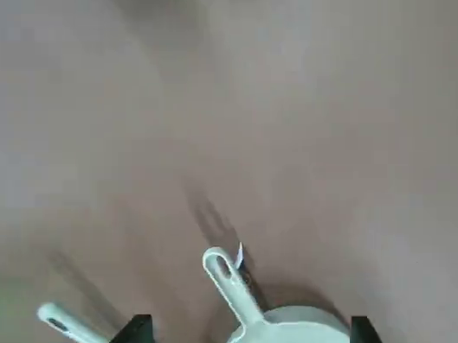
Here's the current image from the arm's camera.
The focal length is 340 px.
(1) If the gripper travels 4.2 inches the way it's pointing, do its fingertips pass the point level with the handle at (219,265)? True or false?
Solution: False
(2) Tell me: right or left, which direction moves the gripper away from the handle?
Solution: Right
